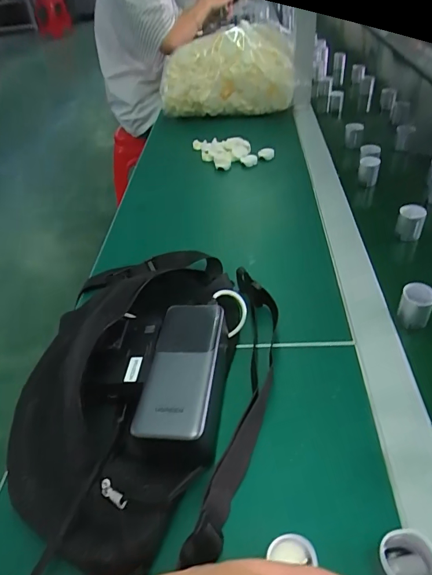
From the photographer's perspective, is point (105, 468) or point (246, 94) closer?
point (105, 468)

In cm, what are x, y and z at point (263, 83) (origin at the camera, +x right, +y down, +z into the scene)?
(9.0, -39.0, 79.0)

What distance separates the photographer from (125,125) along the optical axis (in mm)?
1401

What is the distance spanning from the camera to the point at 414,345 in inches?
16.43

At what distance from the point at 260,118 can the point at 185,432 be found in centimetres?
71.3

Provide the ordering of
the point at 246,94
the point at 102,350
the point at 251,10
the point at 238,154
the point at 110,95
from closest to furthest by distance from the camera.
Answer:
the point at 102,350 → the point at 238,154 → the point at 246,94 → the point at 110,95 → the point at 251,10

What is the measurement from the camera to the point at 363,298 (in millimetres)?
467

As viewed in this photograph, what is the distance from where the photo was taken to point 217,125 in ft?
2.604

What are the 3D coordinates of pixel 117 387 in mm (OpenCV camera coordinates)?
(-83, 84, 347)

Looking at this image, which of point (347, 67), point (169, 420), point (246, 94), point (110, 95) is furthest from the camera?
point (110, 95)

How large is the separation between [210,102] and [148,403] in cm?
72.2

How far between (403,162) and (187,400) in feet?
2.090

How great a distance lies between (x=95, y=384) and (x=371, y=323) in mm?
277

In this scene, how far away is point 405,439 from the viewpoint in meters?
0.320

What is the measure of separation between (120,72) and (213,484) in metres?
1.337

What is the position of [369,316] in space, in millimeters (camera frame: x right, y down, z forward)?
(163, 30, 440)

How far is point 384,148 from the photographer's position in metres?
0.711

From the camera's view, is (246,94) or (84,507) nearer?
(84,507)

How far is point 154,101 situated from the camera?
53.11 inches

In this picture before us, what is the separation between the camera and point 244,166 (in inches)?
28.12

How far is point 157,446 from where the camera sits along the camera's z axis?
1.063 ft

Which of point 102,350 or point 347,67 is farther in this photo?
point 347,67

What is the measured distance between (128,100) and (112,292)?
1.121 metres
